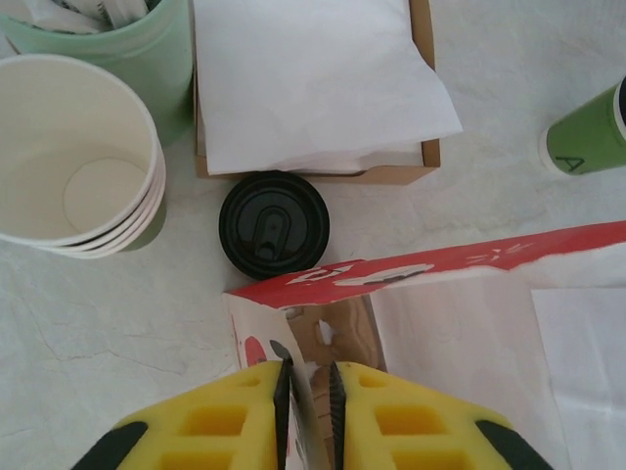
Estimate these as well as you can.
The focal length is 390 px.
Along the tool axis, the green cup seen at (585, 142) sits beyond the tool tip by 30.6 cm.
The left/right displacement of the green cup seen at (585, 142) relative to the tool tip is 27.2 cm to the right.
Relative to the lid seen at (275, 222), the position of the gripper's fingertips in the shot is lower.
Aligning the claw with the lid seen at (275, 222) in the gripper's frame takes 2.7 cm to the left and 6.1 cm down.
